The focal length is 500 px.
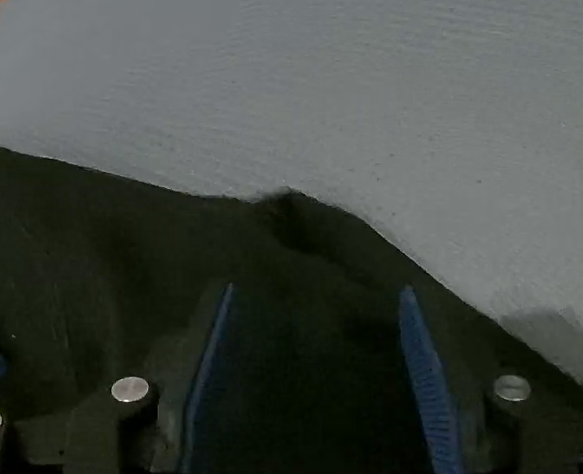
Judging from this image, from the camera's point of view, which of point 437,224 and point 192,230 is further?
point 192,230

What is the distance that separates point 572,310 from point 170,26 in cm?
25.8

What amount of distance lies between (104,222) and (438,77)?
6.26 inches

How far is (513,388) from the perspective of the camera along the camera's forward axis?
0.080 metres

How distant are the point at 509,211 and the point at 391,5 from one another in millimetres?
112

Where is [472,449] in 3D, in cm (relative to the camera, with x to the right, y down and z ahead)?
(2.8, 3.4, 7.0)

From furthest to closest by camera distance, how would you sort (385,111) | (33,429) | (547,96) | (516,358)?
1. (385,111)
2. (547,96)
3. (516,358)
4. (33,429)

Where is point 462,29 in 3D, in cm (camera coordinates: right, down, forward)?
(7.2, -8.5, 18.7)

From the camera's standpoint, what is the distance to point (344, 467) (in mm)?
143

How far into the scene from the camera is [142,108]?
0.261 metres

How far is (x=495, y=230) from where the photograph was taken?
0.160 metres

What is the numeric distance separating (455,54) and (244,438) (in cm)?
16.4

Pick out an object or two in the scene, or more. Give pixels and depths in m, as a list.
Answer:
- pants (91, 264): 0.210 m

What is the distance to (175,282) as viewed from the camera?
0.189 m

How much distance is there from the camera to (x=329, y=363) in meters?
0.157

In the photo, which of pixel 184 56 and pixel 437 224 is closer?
pixel 437 224

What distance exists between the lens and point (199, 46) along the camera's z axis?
0.838 ft

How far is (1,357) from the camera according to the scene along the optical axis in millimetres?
225
